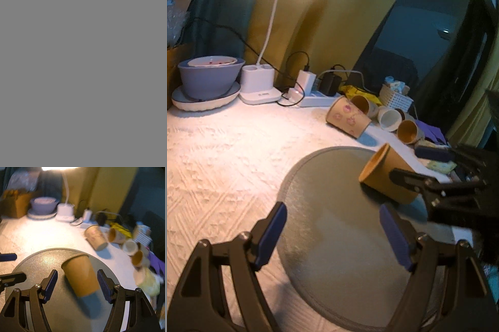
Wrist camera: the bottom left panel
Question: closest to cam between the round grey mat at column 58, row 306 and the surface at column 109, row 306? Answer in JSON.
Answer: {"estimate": "round grey mat at column 58, row 306"}

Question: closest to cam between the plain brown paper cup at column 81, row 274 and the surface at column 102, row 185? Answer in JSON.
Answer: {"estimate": "plain brown paper cup at column 81, row 274"}

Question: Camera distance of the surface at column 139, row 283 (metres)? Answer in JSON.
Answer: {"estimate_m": 0.209}

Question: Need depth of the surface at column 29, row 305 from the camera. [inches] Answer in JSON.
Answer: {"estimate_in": 4.2}

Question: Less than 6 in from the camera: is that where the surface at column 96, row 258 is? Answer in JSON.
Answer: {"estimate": false}

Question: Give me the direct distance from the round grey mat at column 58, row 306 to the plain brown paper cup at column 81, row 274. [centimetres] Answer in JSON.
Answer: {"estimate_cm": 9.1}

